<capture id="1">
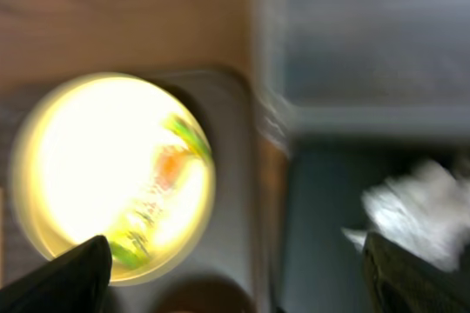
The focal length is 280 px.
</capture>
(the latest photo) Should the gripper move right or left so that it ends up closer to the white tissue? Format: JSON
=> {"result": "right"}
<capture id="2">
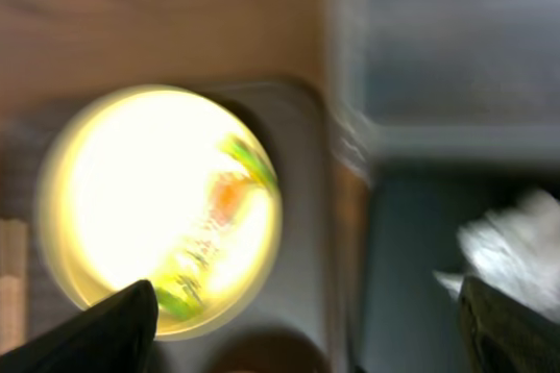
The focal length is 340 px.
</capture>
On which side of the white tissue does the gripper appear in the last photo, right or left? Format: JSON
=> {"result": "left"}
